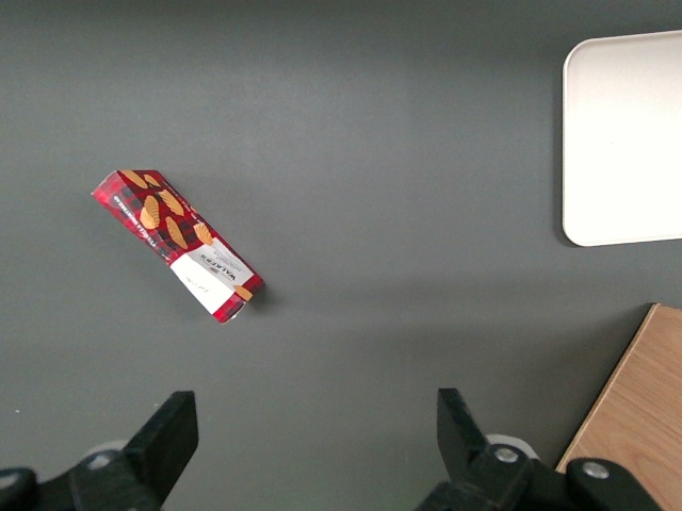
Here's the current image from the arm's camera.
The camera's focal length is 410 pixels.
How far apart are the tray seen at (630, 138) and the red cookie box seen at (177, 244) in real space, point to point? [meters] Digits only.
0.596
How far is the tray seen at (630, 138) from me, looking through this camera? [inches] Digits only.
21.4
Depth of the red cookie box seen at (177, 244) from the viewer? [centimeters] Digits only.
48.9
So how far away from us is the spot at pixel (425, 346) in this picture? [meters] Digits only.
0.604
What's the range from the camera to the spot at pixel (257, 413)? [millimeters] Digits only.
628
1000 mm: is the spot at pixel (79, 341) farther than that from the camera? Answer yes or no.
No
